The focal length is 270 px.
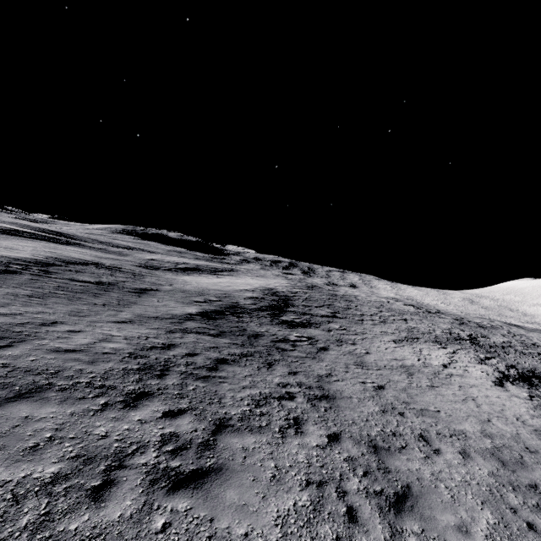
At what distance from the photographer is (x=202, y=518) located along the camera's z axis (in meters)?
3.96

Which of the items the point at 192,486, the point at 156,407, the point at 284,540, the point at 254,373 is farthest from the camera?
the point at 254,373

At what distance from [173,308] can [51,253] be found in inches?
644

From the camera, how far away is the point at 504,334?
1330 inches

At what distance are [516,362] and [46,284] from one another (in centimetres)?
3366

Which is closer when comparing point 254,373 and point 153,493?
point 153,493

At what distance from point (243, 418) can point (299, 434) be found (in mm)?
1486

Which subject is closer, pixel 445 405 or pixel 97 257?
pixel 445 405

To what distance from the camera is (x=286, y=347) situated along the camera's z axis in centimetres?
1460

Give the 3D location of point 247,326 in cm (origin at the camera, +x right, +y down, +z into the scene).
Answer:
(-144, 349, 1681)

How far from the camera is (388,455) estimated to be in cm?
693

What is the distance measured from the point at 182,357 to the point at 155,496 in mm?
5867

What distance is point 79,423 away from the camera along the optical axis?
5.20 metres

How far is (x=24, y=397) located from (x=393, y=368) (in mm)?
15619

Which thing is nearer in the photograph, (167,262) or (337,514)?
(337,514)

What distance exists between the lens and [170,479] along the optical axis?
4.48 m

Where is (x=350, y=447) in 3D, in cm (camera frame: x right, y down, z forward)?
(201, 446, 681)

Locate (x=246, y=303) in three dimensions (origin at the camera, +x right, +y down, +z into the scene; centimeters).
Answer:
(-207, 279, 2319)

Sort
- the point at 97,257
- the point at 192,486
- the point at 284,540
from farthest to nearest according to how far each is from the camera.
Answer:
the point at 97,257
the point at 192,486
the point at 284,540

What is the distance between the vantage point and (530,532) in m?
5.41

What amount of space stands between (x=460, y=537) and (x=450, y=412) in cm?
698

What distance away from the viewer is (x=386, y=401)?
1041cm

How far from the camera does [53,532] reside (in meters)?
3.27
